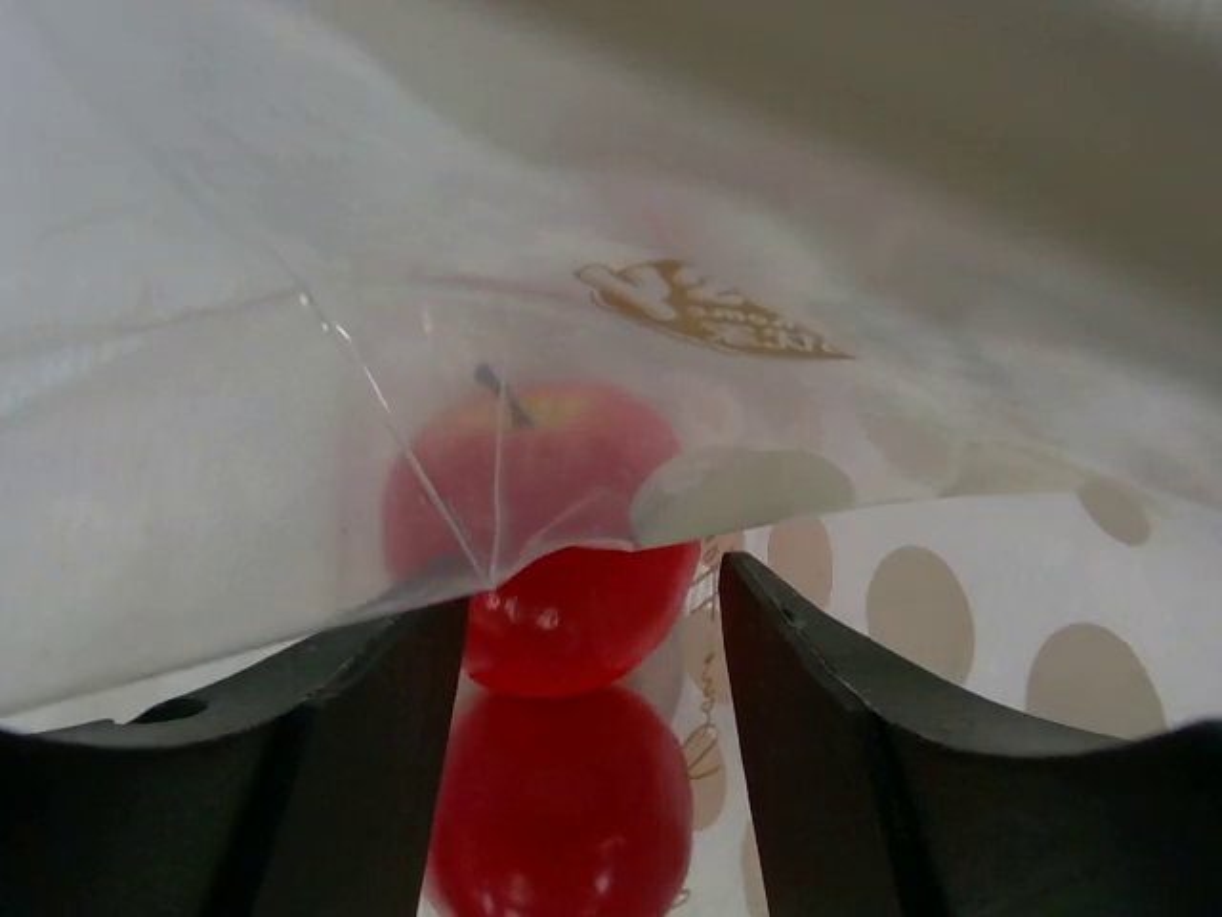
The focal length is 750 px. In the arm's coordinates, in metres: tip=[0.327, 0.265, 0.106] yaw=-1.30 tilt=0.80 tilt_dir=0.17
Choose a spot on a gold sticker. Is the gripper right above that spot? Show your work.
Gold sticker: pixel (669, 297)
Spot straight below the gripper: (592, 566)
Offset right in the picture ≈ 0.027 m
Offset up in the picture ≈ 0.063 m
Picture right, in the arm's axes = (cos(yaw), sin(yaw)) = (cos(-1.30), sin(-1.30)) = (0.267, -0.964)
Picture up, in the arm's axes = (-sin(yaw), cos(yaw)) = (0.964, 0.267)
Move = offset right × picture right + offset up × picture up = 0.027 × (0.267, -0.964) + 0.063 × (0.964, 0.267) = (0.068, -0.009) m
Target = tip + move = (0.327, 0.265) + (0.068, -0.009) = (0.395, 0.256) m
Distance to move = √(0.068² + (-0.009)²) = 0.069 m
Lined up (within 0.02 m)? 0.069 ≥ 0.02, so no
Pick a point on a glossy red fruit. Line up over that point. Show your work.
Glossy red fruit: pixel (579, 619)
Spot straight below the gripper: (592, 566)
Offset right in the picture ≈ -0.003 m
Offset up in the picture ≈ -0.010 m
Picture right, in the arm's axes = (cos(yaw), sin(yaw)) = (cos(-1.30), sin(-1.30)) = (0.267, -0.964)
Picture up, in the arm's axes = (-sin(yaw), cos(yaw)) = (0.964, 0.267)
Move = offset right × picture right + offset up × picture up = -0.003 × (0.267, -0.964) + (-0.010) × (0.964, 0.267) = (-0.010, 0.000) m
Target = tip + move = (0.327, 0.265) + (-0.010, 0.000) = (0.317, 0.265) m
Distance to move = √((-0.010)² + 0.000²) = 0.010 m
Lined up before the move (within 0.02 m)? 0.010 < 0.02, so yes
